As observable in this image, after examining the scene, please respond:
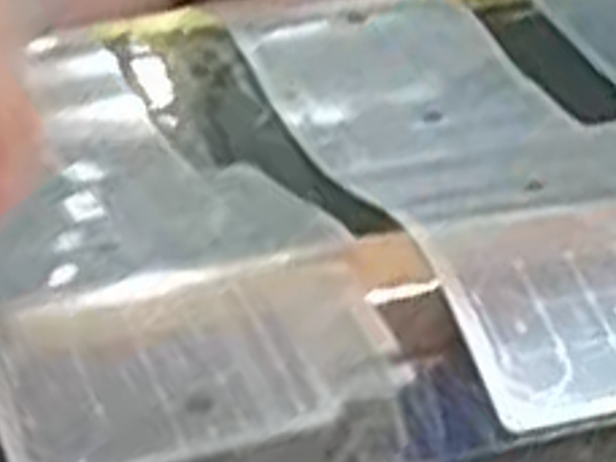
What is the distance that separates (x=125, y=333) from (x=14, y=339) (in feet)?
0.112

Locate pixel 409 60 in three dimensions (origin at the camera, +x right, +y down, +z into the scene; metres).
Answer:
(0.046, -0.078, 0.793)

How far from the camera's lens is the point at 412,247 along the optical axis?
0.601 metres

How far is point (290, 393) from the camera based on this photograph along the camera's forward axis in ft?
1.806

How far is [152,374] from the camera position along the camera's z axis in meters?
0.544

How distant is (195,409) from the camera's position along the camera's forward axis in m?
0.536

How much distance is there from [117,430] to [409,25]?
14.09 inches

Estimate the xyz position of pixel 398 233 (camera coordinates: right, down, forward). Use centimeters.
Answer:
(3.2, 0.1, 60.6)

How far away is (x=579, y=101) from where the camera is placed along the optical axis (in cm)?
75.9

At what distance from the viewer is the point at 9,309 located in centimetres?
58.0

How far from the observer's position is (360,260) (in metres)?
0.594

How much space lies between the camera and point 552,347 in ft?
1.851

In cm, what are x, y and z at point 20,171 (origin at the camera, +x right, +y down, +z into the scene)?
(-8.6, -1.8, 54.0)

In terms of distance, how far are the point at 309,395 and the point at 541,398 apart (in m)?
0.074

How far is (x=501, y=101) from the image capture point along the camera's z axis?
2.450 feet

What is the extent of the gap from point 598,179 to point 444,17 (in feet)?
0.682
